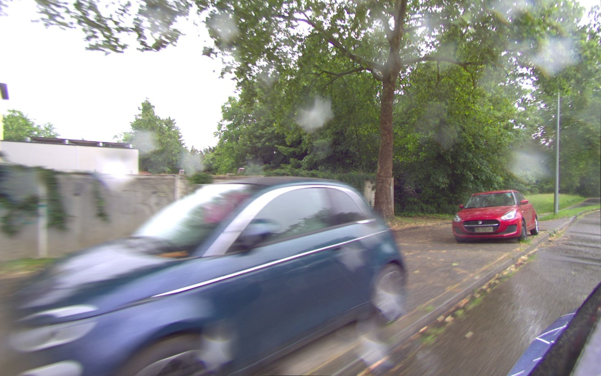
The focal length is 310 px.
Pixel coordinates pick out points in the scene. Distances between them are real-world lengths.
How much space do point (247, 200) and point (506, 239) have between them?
29.1 ft

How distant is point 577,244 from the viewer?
321 inches

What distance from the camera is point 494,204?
29.5ft

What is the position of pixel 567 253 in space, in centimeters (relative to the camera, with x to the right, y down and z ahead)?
(624, 152, 715)

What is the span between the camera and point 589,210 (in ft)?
62.7

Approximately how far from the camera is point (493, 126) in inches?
914

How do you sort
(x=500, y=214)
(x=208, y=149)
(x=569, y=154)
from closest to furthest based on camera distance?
1. (x=500, y=214)
2. (x=569, y=154)
3. (x=208, y=149)

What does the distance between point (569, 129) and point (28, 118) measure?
62.4 m

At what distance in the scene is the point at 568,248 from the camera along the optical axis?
308 inches

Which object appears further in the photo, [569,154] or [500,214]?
[569,154]

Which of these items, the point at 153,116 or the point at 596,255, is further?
the point at 153,116

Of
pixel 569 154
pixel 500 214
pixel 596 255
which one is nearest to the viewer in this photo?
pixel 596 255

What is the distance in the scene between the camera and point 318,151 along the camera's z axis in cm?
2666

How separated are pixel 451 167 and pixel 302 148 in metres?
12.6

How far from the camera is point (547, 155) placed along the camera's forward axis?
34.7 metres

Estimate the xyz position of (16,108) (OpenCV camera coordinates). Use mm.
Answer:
(-33858, -8755, 37531)

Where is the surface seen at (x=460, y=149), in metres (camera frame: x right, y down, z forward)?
(9.87, -2.01, 18.65)

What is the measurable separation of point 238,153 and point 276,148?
416cm

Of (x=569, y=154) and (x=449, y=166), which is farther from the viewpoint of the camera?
(x=569, y=154)

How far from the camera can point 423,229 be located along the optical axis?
12395 mm

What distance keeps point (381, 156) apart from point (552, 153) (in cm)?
3193

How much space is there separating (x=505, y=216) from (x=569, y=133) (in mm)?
34207

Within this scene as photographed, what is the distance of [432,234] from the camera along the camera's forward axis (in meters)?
10.8
